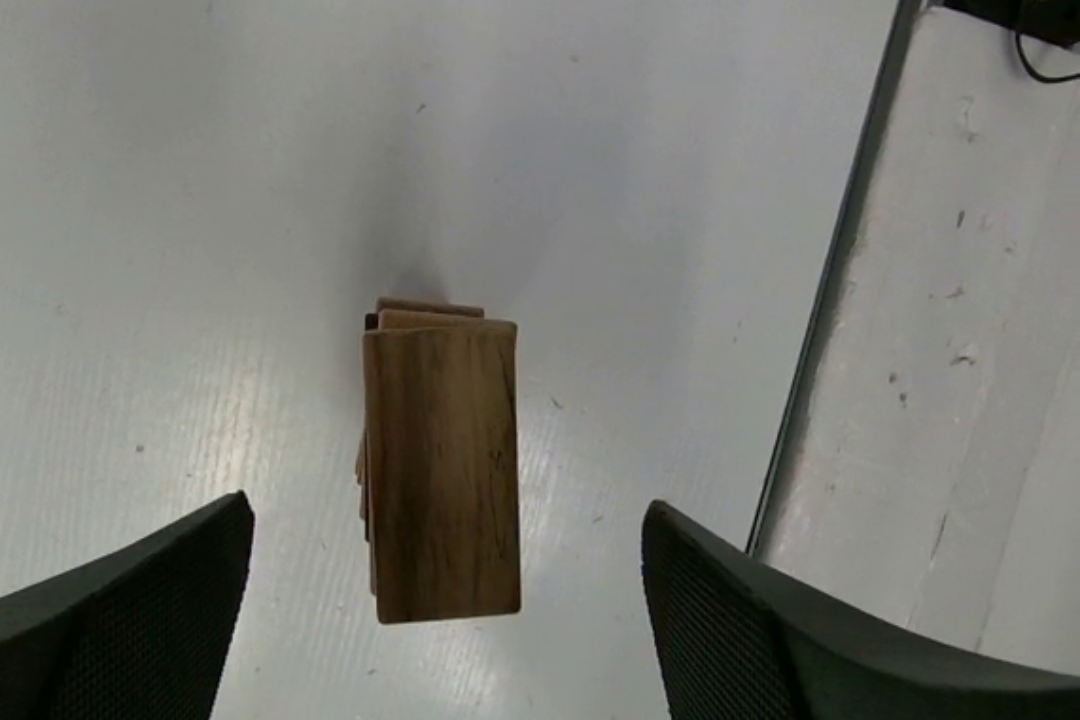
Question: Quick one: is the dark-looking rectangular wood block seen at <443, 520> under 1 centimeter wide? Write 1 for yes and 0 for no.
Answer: 0

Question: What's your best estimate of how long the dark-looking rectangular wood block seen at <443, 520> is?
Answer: 6 centimeters.

